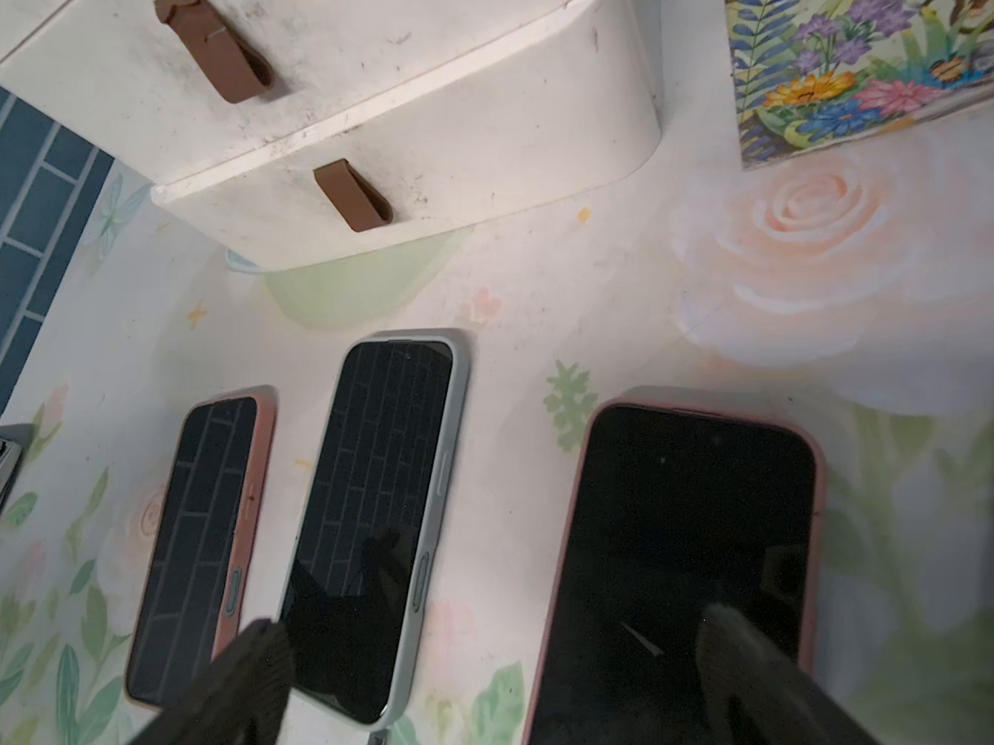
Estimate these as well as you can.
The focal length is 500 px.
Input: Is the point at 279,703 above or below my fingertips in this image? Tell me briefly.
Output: In the image, the point at 279,703 is below the fingertips.
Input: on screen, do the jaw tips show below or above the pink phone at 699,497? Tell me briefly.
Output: In the picture, the jaw tips are below the pink phone at 699,497.
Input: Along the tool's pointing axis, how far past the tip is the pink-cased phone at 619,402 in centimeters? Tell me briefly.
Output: 9.5cm along the approach axis.
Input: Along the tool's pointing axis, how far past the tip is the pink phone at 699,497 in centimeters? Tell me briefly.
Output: 6.3cm along the approach axis.
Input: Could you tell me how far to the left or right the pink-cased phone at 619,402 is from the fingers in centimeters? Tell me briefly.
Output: Probably 5.0cm to the right.
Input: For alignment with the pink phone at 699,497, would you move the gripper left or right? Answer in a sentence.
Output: The answer is right.
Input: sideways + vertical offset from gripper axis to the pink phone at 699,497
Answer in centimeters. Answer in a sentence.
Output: Move 7.0cm to the right and 2.5cm down.
